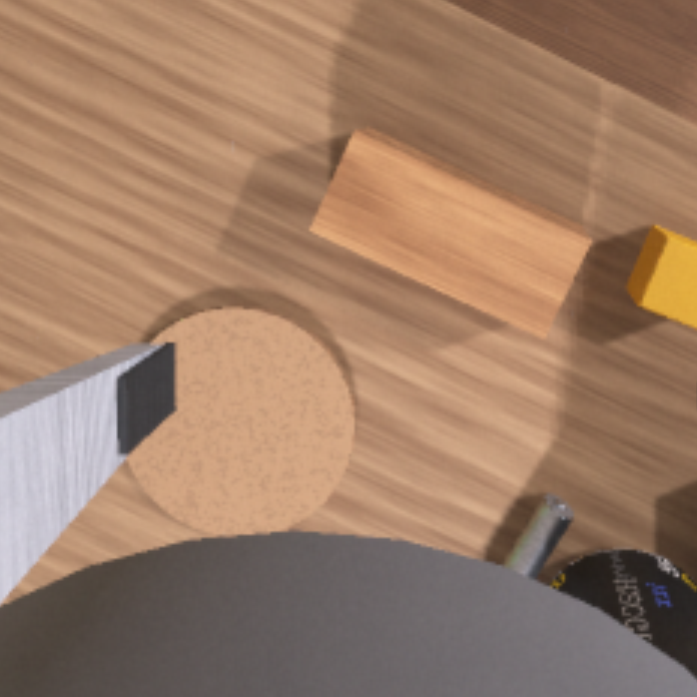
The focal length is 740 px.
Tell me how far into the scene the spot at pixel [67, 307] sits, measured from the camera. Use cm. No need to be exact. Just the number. 33
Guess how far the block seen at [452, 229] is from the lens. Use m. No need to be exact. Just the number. 0.26
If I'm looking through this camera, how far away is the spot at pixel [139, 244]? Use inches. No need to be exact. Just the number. 12
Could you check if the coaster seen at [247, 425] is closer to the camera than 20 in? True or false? True
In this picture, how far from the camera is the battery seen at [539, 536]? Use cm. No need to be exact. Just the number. 31
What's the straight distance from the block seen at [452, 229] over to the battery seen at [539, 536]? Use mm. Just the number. 129
